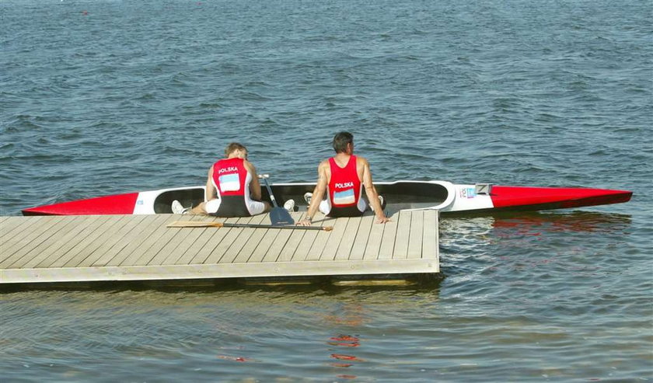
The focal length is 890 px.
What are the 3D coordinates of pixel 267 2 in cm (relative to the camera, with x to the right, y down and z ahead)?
(-378, -1215, 5734)

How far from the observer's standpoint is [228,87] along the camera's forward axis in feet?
86.5

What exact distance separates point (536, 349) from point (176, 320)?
3.55 meters

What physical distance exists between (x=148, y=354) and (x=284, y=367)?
133cm

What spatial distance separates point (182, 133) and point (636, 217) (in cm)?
1126

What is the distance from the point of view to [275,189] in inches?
492

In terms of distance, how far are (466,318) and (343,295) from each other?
4.58ft

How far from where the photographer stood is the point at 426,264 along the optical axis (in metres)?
9.34

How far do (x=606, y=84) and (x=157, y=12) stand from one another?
34.9 m

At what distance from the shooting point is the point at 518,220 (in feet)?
41.3

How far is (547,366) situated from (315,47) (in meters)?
27.6

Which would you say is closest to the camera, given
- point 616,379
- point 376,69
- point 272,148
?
point 616,379

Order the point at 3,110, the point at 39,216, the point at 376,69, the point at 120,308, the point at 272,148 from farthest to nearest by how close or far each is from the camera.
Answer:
the point at 376,69, the point at 3,110, the point at 272,148, the point at 39,216, the point at 120,308

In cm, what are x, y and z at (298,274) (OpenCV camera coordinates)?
(-29, 88, 948)

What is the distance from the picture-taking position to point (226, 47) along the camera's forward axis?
3528 centimetres

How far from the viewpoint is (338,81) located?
87.7ft

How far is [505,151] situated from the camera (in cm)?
1761

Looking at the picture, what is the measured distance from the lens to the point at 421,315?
9016 mm

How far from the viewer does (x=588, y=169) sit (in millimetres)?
15922

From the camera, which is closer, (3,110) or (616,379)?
(616,379)

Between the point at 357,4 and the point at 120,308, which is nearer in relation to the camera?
the point at 120,308

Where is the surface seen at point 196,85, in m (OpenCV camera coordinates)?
(-3.93, -3.19, 26.91)
